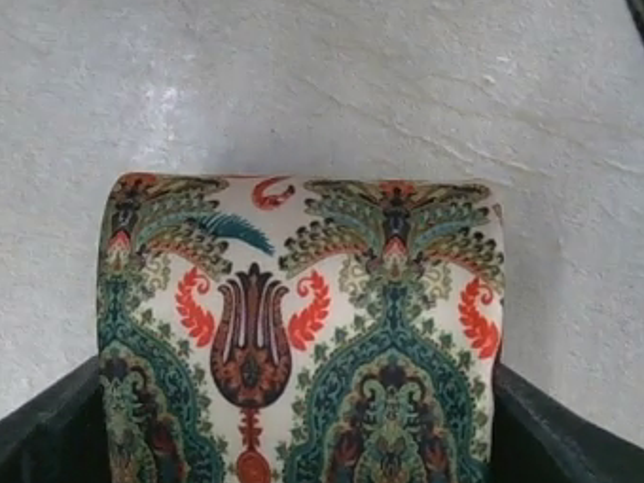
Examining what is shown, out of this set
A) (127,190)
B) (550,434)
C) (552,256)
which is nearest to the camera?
(550,434)

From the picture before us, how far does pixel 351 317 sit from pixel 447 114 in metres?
0.06

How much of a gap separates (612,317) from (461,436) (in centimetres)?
5.8

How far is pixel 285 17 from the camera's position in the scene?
163mm

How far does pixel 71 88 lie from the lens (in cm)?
16.6

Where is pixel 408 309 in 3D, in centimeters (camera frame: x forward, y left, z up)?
(11.1, -1.1, -0.9)

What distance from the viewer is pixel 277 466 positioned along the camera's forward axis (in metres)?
0.11

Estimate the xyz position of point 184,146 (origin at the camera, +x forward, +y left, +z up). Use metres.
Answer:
(0.163, 0.027, 0.018)

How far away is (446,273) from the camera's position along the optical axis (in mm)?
113

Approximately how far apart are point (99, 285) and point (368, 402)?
1.61 inches

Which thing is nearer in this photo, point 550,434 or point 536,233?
point 550,434

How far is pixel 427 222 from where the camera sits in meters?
0.12

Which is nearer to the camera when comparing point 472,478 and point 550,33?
point 472,478

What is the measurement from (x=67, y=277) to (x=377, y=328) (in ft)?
0.26

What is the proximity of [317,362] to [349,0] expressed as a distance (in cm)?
8.2

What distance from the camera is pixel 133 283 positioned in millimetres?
113

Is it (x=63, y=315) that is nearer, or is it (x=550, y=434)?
(x=550, y=434)

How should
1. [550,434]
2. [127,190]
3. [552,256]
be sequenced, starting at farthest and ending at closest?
[552,256], [127,190], [550,434]

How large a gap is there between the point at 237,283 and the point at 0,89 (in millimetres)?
85

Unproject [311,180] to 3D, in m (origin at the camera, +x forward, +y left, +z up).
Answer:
(0.125, 0.002, 0.009)

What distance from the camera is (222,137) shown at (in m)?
0.16

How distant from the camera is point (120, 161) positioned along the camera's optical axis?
163 mm

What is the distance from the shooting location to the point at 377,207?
4.69 inches
